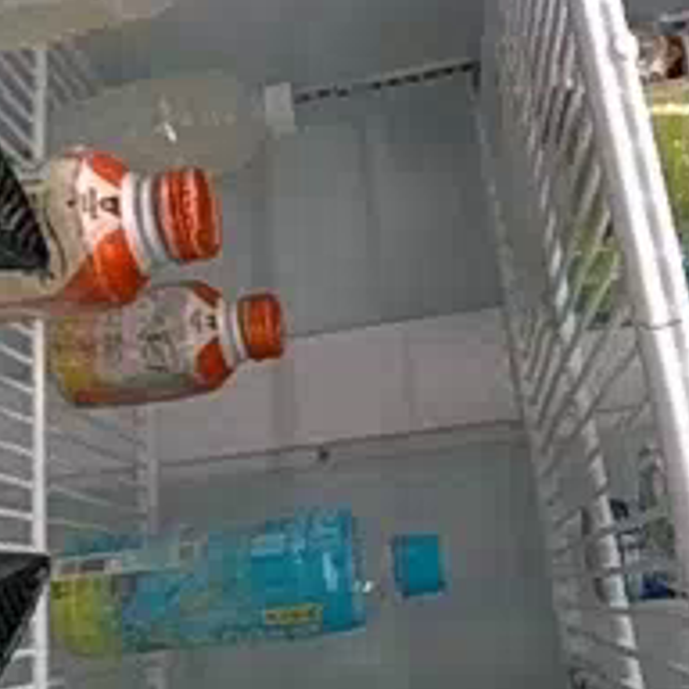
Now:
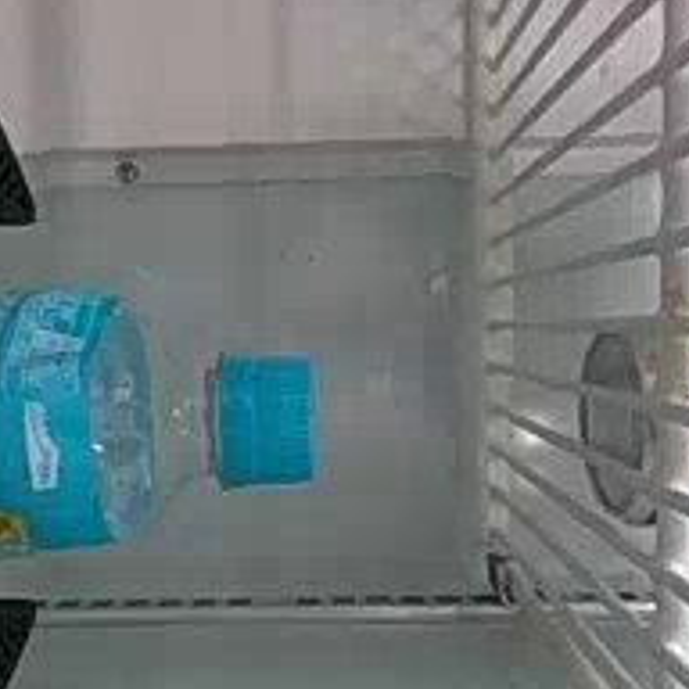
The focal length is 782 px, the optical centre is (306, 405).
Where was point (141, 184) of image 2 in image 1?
[332, 461]
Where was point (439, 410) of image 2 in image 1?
[529, 582]
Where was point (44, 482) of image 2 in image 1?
[331, 587]
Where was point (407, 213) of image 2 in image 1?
[491, 463]
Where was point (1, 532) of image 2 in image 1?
[310, 615]
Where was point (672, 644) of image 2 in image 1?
[621, 643]
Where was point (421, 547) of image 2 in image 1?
[530, 675]
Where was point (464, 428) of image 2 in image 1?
[547, 592]
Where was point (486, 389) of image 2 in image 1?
[555, 564]
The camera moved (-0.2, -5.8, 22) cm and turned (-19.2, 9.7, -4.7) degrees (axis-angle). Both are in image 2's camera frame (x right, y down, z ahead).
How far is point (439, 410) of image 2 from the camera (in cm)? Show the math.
In image 1: (529, 582)
Lens distortion: small
With the camera's turn undone = (529, 582) rotated by (19.2, -9.7, 4.7) degrees = (383, 326)
Disparity in y = 326 - 410 = -84 px
Pixels from centre = 326 - 405 = -79 px
Depth = (focal length * move down - pixels from centre * move ahead) / disparity = (782 * (-5.8) - (-79) * 22) / (-84) = (-4535.6 - (-1738)) / (-84) = -2797.6 / (-84) = 33.3 cm
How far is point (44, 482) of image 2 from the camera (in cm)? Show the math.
In image 1: (331, 587)
Lens distortion: small
With the camera's turn undone = (331, 587) rotated by (19.2, -9.7, 4.7) degrees = (194, 318)
Disparity in y = 318 - 482 = -164 px
Pixels from centre = 318 - 405 = -87 px
Depth = (focal length * move down - pixels from centre * move ahead) / disparity = (782 * (-5.8) - (-87) * 22) / (-164) = (-4535.6 - (-1914)) / (-164) = -2621.6 / (-164) = 16.0 cm
